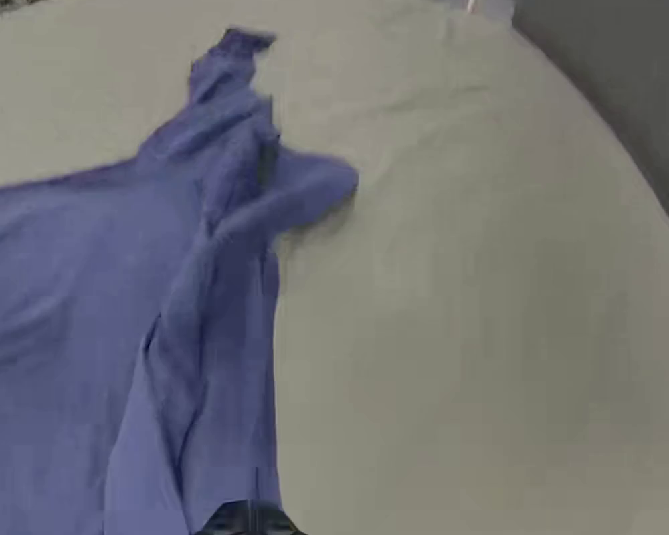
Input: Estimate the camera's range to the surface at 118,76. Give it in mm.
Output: 451mm.
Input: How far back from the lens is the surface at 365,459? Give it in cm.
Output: 21.7cm.
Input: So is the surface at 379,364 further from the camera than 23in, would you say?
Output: No.
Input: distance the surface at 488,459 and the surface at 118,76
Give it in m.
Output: 0.618m.
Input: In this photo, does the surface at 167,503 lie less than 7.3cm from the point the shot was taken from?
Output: No.
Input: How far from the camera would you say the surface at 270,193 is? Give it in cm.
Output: 32.6cm.
